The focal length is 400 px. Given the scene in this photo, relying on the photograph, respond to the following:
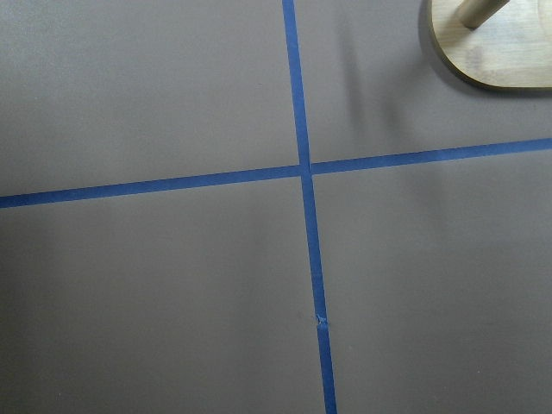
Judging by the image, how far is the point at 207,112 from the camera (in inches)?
13.73

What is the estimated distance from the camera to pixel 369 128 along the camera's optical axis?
350mm

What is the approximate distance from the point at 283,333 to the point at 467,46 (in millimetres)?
294

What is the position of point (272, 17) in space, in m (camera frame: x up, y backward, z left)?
(0.166, -0.348, 0.004)

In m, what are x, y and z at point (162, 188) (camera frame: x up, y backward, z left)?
(0.018, -0.350, 0.099)

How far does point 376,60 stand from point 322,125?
73mm

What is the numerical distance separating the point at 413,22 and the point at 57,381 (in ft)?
1.454

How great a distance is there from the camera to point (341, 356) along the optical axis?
1.162ft

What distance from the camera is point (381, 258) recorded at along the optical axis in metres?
0.353

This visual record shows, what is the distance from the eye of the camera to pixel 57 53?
0.347m

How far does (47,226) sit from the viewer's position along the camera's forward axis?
35.0cm

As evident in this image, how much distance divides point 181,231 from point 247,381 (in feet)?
0.474

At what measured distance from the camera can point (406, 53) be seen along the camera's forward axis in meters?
0.349

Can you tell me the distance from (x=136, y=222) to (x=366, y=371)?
24.1 centimetres

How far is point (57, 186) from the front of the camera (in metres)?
0.349

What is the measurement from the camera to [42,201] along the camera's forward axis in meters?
0.349

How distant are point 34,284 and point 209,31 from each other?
10.57 inches

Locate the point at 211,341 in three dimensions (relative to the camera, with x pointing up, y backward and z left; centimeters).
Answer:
(-11.7, -35.3, 5.7)
